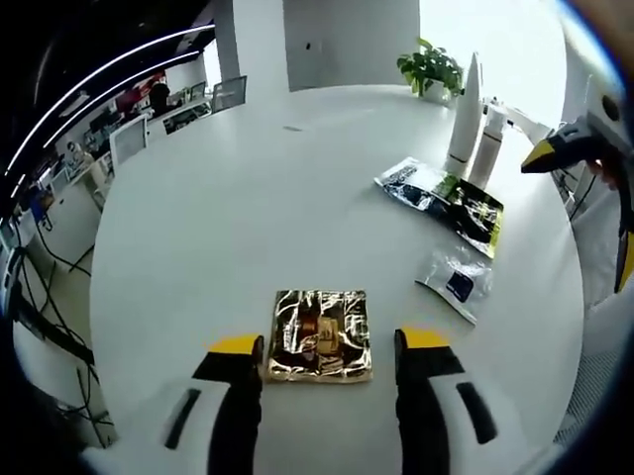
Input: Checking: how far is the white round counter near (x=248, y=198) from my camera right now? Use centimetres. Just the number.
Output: 22.6
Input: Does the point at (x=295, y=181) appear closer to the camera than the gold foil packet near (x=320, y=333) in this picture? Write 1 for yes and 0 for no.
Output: 0
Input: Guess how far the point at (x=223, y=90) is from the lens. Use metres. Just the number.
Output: 1.575
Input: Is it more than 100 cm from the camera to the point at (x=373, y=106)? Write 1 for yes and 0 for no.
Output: 0
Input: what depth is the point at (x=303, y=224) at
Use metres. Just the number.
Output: 0.193
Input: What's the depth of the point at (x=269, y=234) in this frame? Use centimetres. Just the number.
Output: 18.6
